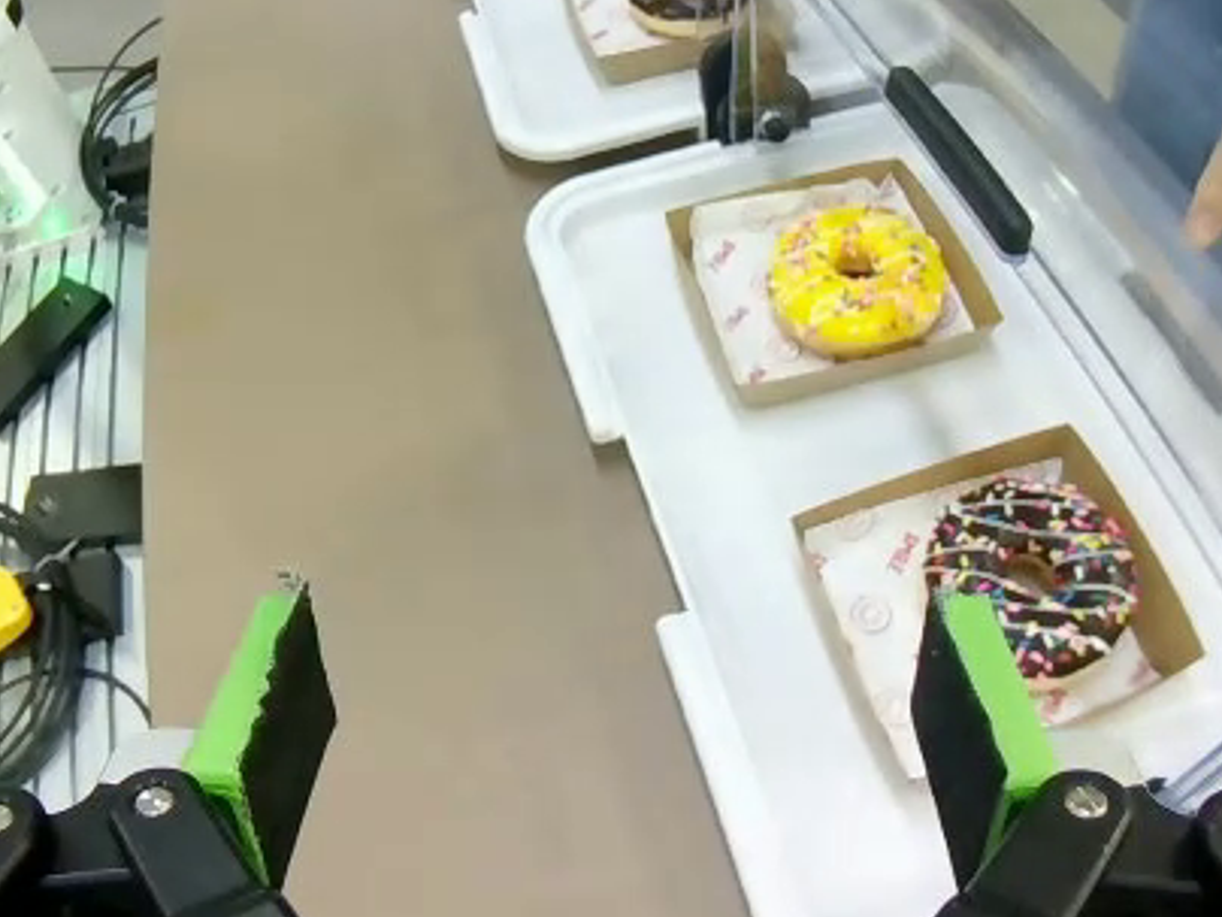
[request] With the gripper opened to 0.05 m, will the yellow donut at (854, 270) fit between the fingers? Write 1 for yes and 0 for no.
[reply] 0
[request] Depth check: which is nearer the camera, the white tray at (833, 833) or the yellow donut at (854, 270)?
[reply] the white tray
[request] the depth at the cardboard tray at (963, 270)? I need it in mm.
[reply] around 550 mm
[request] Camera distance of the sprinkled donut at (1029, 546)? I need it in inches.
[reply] around 17.0 in
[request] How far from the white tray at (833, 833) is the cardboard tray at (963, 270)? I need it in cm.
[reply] around 29.4 cm
